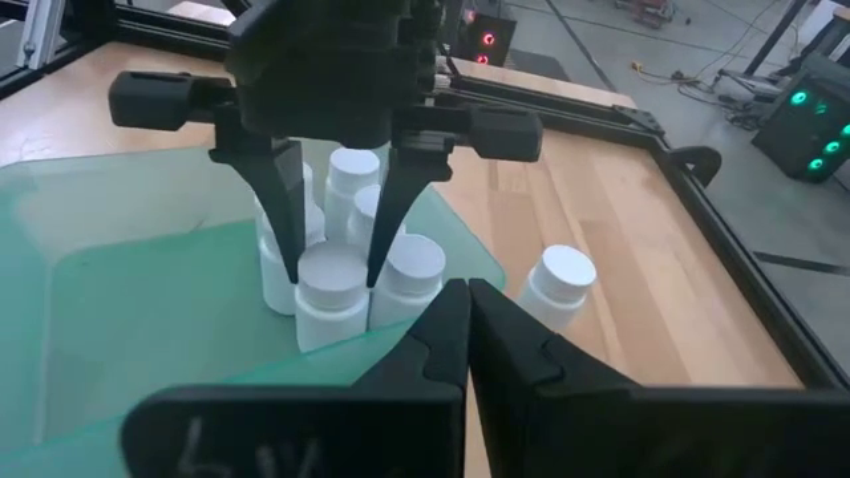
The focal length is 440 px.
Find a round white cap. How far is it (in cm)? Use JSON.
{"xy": [565, 271], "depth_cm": 27.4}
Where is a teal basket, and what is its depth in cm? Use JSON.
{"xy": [137, 316], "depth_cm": 26.7}
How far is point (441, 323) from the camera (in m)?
0.083
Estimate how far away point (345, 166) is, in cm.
30.6
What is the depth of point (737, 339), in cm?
36.1
